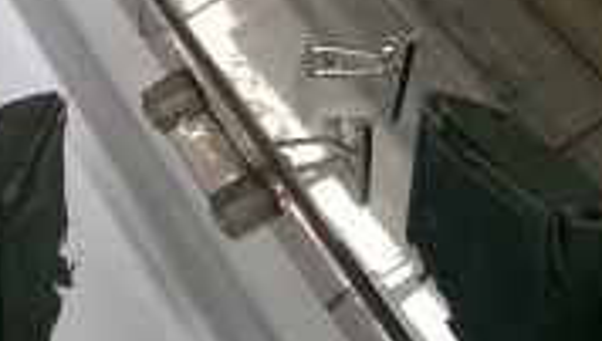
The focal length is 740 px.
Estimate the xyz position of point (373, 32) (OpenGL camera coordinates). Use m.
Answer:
(0.020, 0.040, -0.212)

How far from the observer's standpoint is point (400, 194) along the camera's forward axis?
19.5 centimetres

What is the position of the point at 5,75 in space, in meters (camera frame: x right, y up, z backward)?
(-0.078, 0.025, -0.183)

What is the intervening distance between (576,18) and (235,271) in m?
0.128

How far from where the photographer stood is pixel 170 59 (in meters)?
0.150

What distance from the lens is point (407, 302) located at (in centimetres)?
18.3

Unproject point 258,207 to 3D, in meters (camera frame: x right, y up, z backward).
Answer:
(-0.008, -0.007, -0.136)

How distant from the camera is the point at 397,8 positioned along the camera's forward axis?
0.217 meters

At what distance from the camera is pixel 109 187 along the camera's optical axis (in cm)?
17.8

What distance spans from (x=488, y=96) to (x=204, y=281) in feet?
0.311

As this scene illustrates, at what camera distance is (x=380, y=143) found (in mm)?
199

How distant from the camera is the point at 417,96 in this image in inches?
8.16

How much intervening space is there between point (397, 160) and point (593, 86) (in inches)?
2.44

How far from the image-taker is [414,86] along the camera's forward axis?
209mm

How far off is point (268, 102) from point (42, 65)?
0.201ft

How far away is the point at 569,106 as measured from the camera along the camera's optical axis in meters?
0.214

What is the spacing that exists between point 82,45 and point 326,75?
0.067 m
